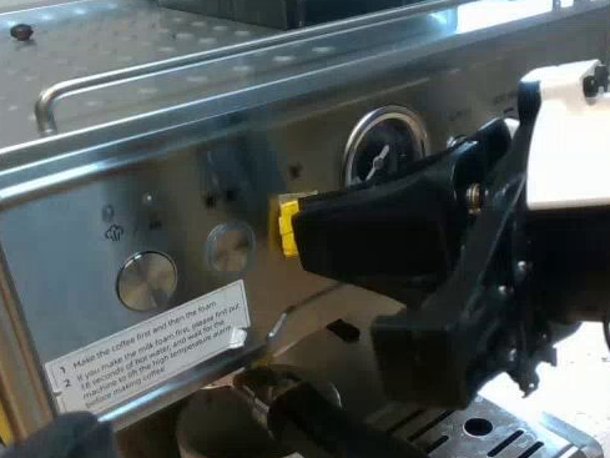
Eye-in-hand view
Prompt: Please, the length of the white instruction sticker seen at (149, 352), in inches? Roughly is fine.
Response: It measures roughly 3 in.

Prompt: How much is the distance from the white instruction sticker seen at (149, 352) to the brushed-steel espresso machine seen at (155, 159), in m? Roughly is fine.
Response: Best guess: 0.06 m.

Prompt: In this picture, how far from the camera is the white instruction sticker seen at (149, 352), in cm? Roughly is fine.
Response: Looks like 24 cm.

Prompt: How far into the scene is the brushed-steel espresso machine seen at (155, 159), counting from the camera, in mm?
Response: Roughly 223 mm.

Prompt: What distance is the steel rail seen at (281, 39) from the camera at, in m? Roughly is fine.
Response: I'd estimate 0.27 m.

